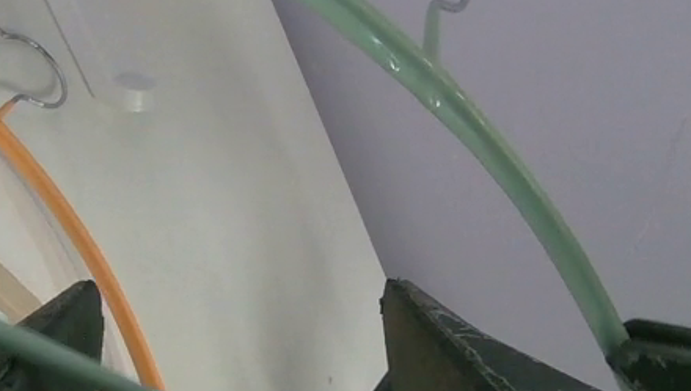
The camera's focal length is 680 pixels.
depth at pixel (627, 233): 70 centimetres.
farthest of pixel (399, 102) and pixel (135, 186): Pixel (399, 102).
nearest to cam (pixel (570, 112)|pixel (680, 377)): Pixel (680, 377).
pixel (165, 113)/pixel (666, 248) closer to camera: Pixel (165, 113).
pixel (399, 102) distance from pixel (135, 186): 39 centimetres.
